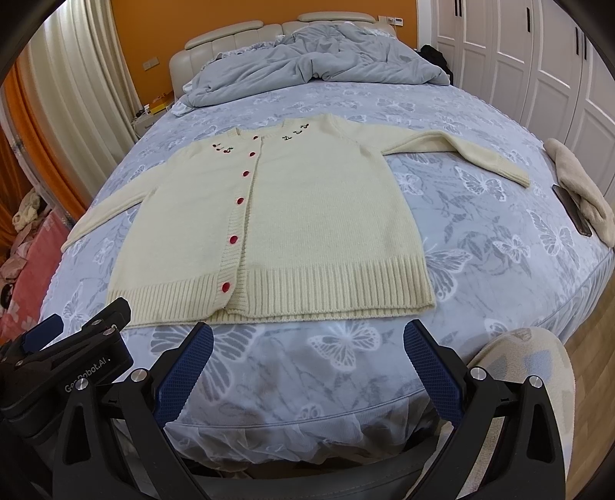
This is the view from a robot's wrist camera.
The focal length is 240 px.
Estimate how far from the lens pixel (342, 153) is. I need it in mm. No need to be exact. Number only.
423
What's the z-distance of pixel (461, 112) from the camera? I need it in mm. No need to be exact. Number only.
609
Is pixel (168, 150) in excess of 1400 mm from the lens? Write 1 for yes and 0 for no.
0
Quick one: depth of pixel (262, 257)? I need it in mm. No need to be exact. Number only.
294
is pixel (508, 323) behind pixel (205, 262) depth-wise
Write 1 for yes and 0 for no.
0
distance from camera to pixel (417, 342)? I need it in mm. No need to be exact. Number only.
97
